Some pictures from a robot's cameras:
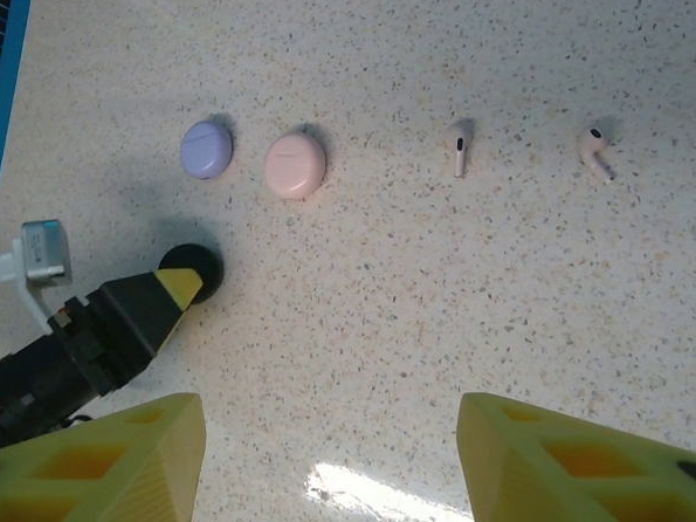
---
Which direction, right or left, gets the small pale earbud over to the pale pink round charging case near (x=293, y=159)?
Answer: left
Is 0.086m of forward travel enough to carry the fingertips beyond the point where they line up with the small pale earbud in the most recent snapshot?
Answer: no
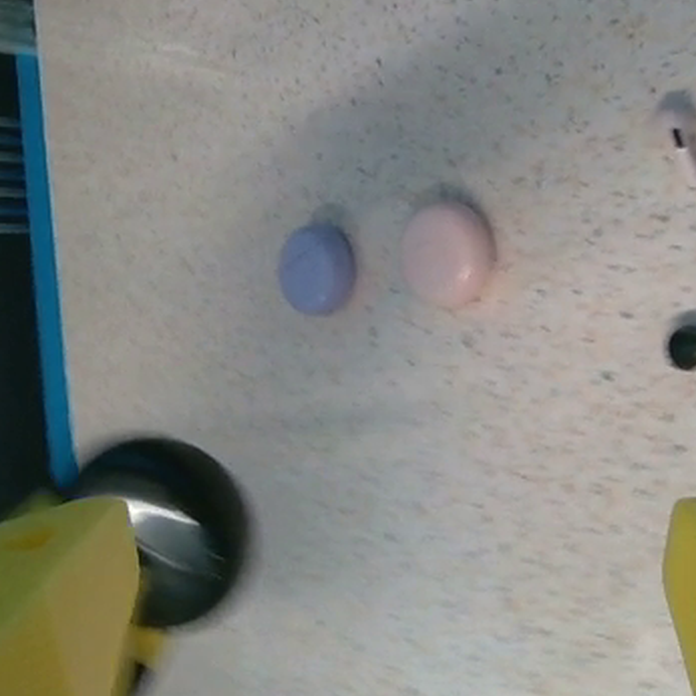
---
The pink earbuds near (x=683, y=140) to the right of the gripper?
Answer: yes
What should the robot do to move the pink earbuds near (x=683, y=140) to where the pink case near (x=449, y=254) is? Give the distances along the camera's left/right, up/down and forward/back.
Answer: 0.079m to the left, 0.042m down and 0.070m forward
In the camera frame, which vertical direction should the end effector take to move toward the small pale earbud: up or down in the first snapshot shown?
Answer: up
